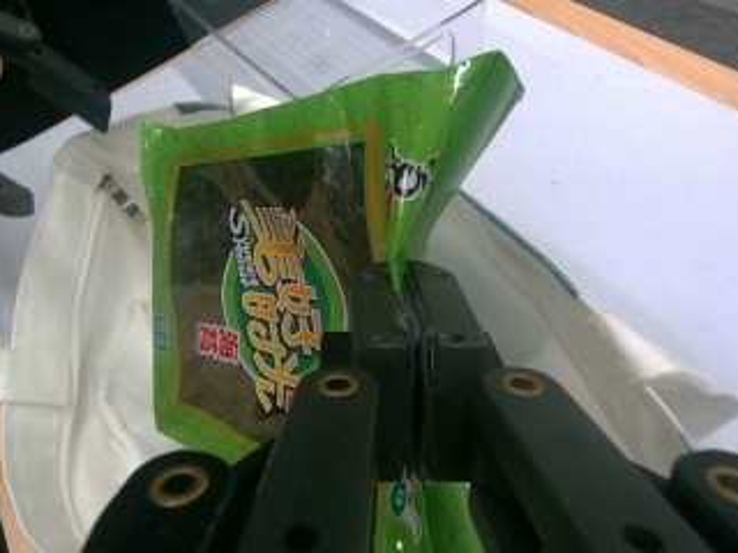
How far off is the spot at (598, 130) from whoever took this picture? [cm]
35.7
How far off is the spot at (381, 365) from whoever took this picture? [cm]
7.6
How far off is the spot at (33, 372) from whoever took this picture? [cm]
21.9
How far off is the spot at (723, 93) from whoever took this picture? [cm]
38.1
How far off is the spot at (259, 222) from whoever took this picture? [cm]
14.1
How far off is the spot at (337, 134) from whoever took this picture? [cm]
11.1
